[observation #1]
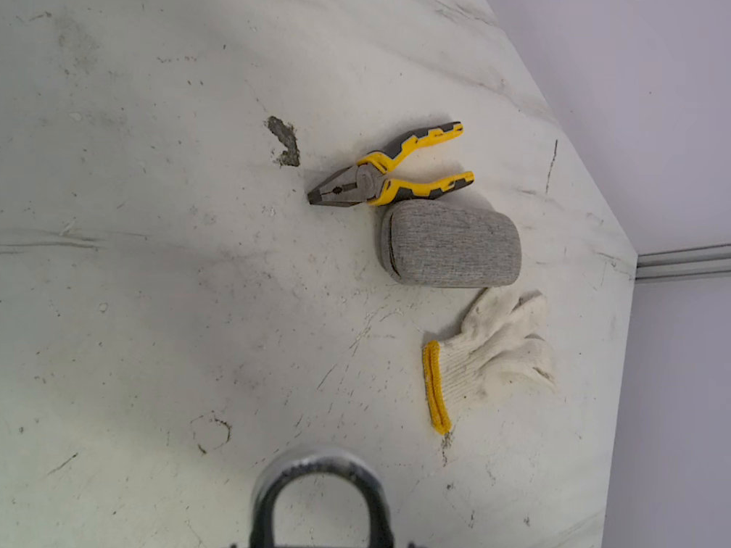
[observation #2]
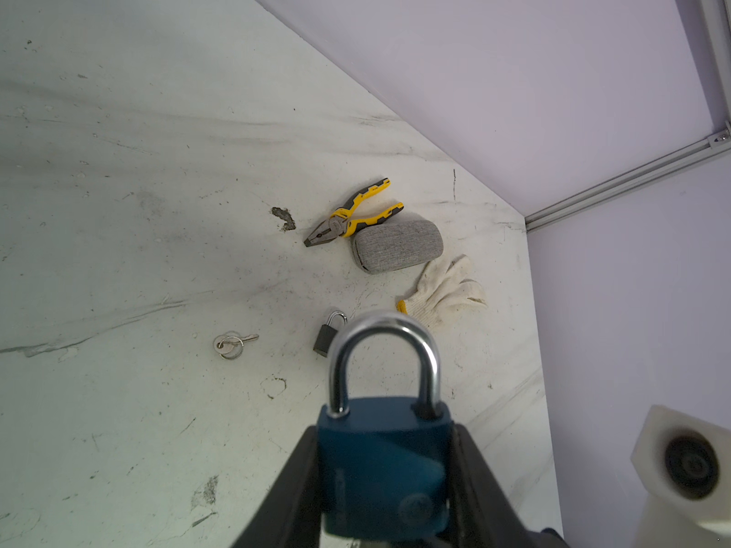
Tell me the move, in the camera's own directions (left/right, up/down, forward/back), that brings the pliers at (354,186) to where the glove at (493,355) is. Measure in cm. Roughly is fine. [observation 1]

13 cm to the right, then 11 cm down, then 11 cm forward

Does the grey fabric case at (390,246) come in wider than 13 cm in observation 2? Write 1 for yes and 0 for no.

0

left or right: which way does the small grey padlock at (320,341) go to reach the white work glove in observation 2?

Right

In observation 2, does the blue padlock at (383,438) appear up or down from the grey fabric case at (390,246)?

Down

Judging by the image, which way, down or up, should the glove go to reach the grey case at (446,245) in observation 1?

Up

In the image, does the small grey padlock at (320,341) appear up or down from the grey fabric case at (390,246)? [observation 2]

Down

